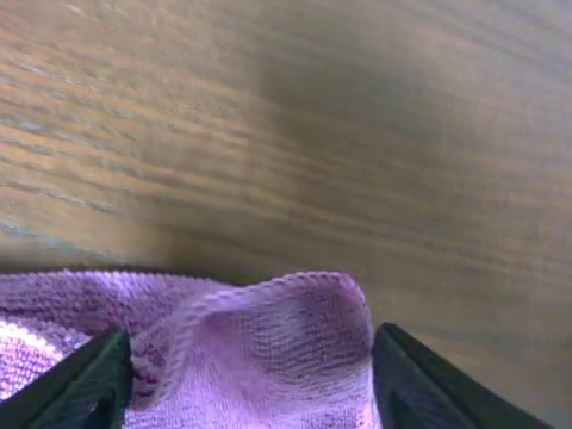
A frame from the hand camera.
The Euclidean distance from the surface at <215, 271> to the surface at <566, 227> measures 17.7 cm.
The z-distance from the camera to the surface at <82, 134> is 13.1 cm.
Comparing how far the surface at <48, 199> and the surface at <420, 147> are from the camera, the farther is the surface at <420, 147>.
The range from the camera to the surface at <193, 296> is 13.0 cm.
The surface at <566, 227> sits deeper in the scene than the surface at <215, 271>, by 6.5 cm.
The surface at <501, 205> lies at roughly 19.2 cm from the camera.
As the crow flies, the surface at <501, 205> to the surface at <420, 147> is 5.0 cm.
